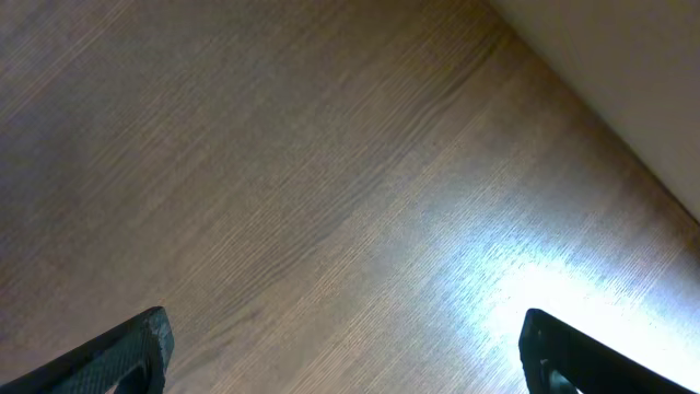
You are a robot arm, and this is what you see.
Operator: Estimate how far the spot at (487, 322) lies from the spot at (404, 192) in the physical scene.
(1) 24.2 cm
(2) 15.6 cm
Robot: 2
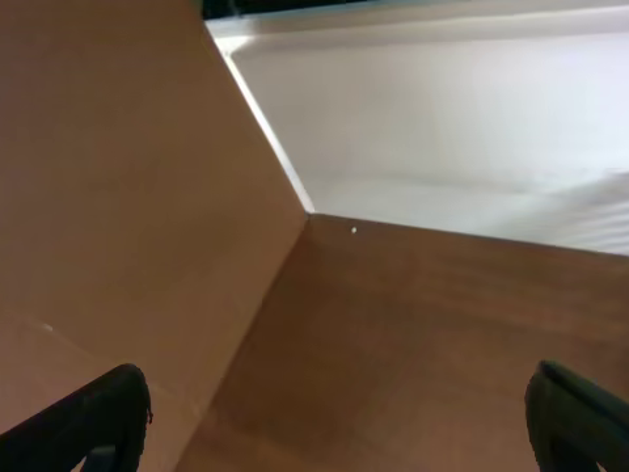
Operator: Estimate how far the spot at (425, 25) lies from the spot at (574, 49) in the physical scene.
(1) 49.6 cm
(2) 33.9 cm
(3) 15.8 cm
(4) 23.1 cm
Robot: 3
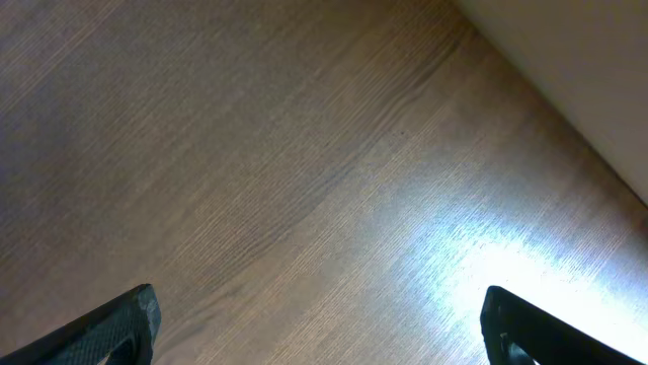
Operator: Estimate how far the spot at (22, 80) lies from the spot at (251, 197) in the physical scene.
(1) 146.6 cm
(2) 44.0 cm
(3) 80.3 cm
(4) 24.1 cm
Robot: 4
